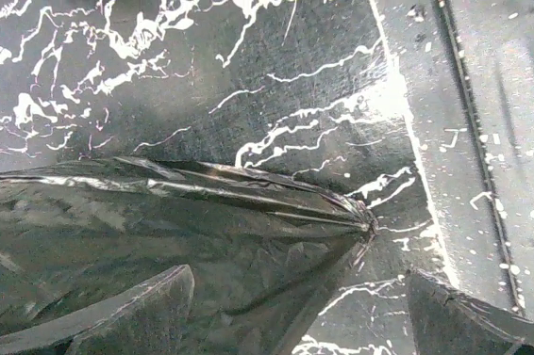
The separation between the fingertips and the grey strip at (469,140) measures 19.1 centimetres.
